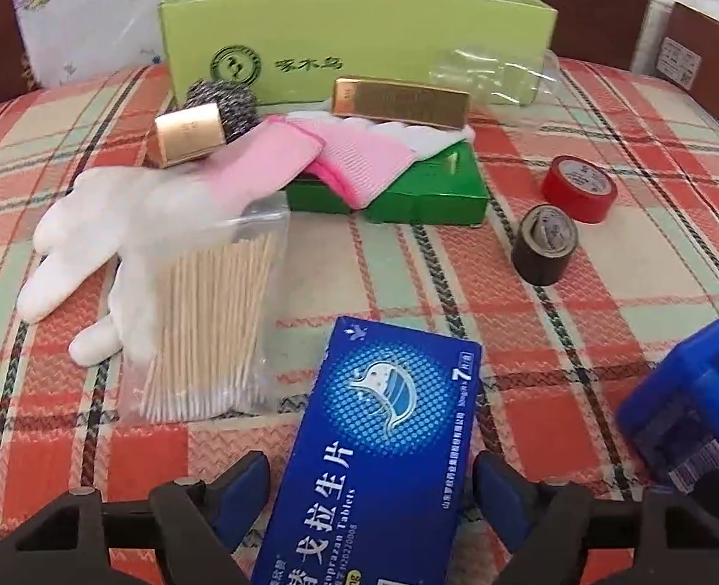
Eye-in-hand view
In this image, the depth of the surface at (330,297) is roughly 8.4 inches.
From the lens, the surface at (14,295) is about 8.2 inches away.
The surface at (118,135) lies at roughly 12.0 inches from the camera.
The segment joining the surface at (330,297) and the surface at (14,295) has a length of 6.7 inches.
